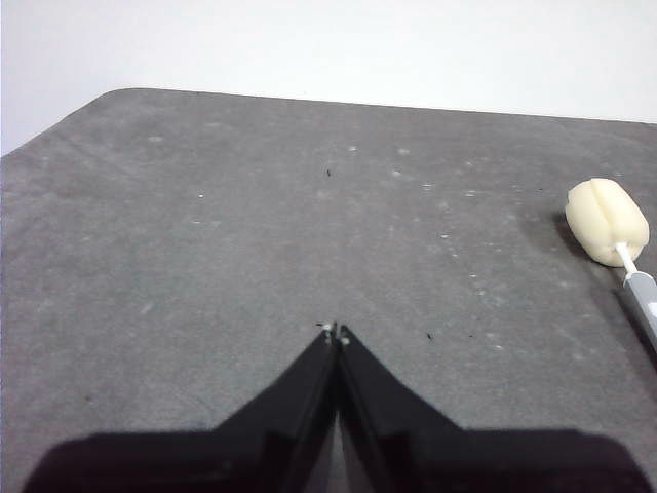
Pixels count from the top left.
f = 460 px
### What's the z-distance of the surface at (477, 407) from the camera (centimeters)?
Approximately 25.4 centimeters.

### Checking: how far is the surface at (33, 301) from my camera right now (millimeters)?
304 millimeters or so.

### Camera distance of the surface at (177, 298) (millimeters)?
About 316 millimeters from the camera.

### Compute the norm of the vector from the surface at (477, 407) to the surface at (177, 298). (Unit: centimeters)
Approximately 20.2 centimeters.

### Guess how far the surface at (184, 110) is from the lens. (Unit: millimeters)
657 millimeters.

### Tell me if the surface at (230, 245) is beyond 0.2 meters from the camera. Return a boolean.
True

